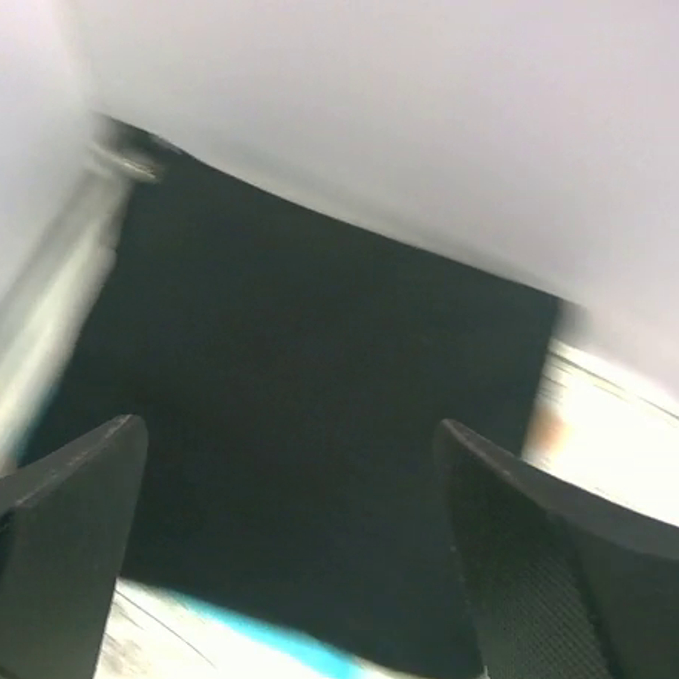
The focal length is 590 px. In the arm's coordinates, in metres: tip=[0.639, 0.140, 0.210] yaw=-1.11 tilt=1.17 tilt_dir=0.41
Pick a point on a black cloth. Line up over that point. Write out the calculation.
Black cloth: pixel (290, 348)
Where the gripper would land: (250, 485)
Gap right in the image ≈ 0.021 m
Gap up in the image ≈ 0.077 m
Image right, in the arm's axes = (cos(yaw), sin(yaw)) = (cos(-1.11), sin(-1.11)) = (0.445, -0.896)
Image up, in the arm's axes = (-sin(yaw), cos(yaw)) = (0.896, 0.445)
Move = gap right × image right + gap up × image up = 0.021 × (0.445, -0.896) + 0.077 × (0.896, 0.445) = (0.078, 0.015) m
Target = tip + move = (0.639, 0.140) + (0.078, 0.015) = (0.717, 0.155) m
Distance to move = √(0.078² + 0.015²) = 0.079 m
Lined up before the move (within 0.02 m)? 0.079 ≥ 0.02, so no
